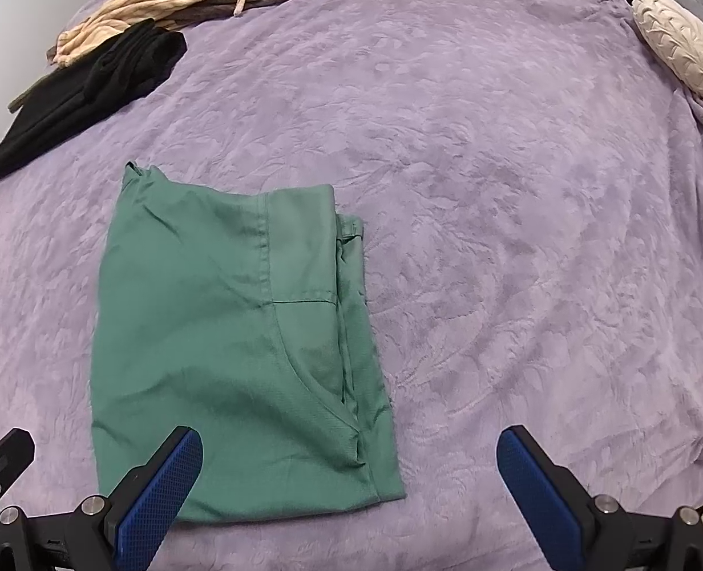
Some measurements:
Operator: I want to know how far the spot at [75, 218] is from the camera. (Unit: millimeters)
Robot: I'd say 350 mm.
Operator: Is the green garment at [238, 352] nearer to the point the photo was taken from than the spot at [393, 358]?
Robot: Yes
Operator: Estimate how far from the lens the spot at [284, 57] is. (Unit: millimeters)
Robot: The spot at [284, 57] sits about 461 mm away.
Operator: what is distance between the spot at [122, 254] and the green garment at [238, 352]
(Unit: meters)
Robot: That's roughly 0.181 m.
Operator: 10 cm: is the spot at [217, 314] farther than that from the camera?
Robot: Yes
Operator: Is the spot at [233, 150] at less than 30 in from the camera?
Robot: Yes
